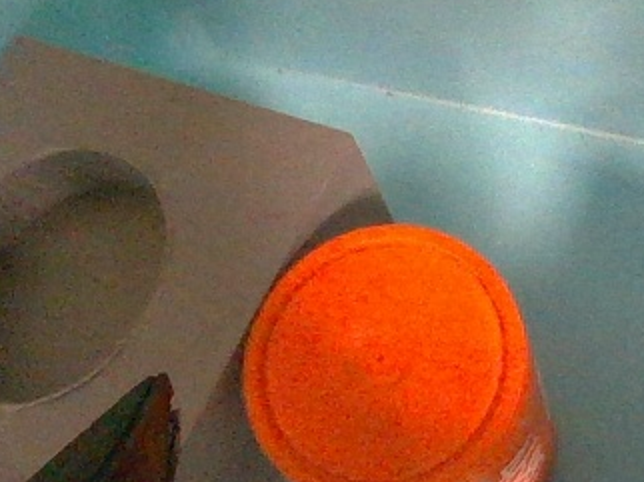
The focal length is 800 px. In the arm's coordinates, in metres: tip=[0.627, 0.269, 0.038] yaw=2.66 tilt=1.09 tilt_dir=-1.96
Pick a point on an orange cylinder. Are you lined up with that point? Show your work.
Orange cylinder: pixel (395, 387)
Spot straight below the gripper: (477, 433)
Gap right in the image ≈ -0.013 m
Gap up in the image ≈ 0.008 m
Image right, in the arm's axes = (cos(yaw), sin(yaw)) = (cos(2.66), sin(2.66)) = (-0.886, 0.463)
Image up, in the arm's axes = (-sin(yaw), cos(yaw)) = (-0.463, -0.886)
Move = gap right × image right + gap up × image up = -0.013 × (-0.886, 0.463) + 0.008 × (-0.463, -0.886) = (0.008, -0.013) m
New position = tip + move = (0.627, 0.269) + (0.008, -0.013) = (0.635, 0.256) m
Distance to move = √(0.008² + (-0.013)²) = 0.015 m
Lined up (within 0.02 m)? 0.015 < 0.02, so yes
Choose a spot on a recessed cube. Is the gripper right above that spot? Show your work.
Recessed cube: pixel (39, 297)
Spot straight below the gripper: (477, 433)
Gap right in the image ≈ -0.086 m
Gap up in the image ≈ 0.033 m
Image right, in the arm's axes = (cos(yaw), sin(yaw)) = (cos(2.66), sin(2.66)) = (-0.886, 0.463)
Image up, in the arm's axes = (-sin(yaw), cos(yaw)) = (-0.463, -0.886)
Move = gap right × image right + gap up × image up = -0.086 × (-0.886, 0.463) + 0.033 × (-0.463, -0.886) = (0.061, -0.069) m
New position = tip + move = (0.627, 0.269) + (0.061, -0.069) = (0.688, 0.200) m
Distance to move = √(0.061² + (-0.069)²) = 0.092 m
Lined up (within 0.02 m)? 0.092 ≥ 0.02, so no
